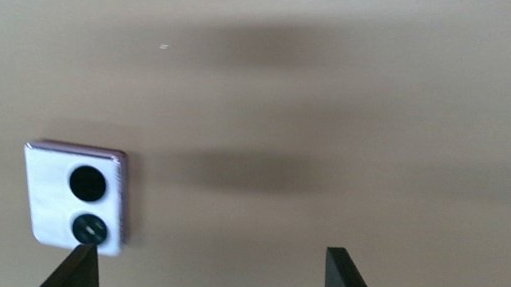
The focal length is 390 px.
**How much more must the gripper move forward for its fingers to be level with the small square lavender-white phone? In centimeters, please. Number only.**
12.0

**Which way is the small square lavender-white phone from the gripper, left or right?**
left

